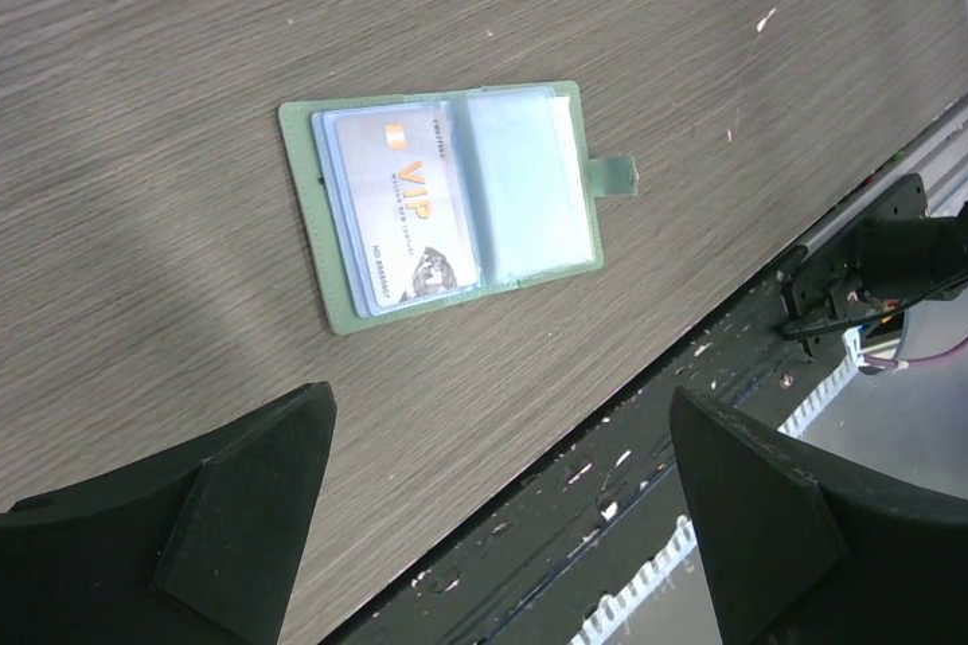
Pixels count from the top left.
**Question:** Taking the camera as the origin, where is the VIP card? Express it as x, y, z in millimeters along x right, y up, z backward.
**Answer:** (-50, 51, -273)

